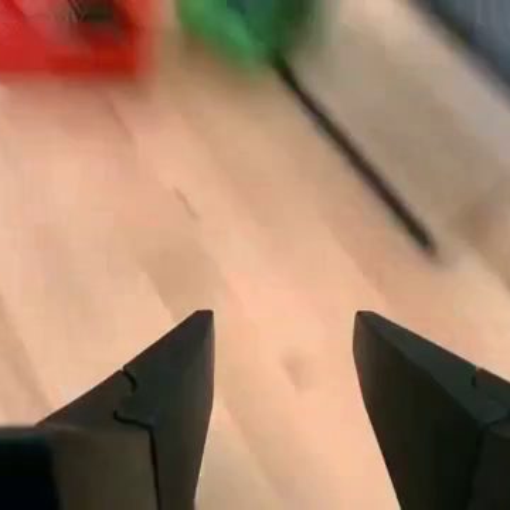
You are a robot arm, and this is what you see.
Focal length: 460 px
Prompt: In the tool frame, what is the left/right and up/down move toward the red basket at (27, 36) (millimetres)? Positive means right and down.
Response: -191, -90

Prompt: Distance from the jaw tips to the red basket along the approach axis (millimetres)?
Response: 318

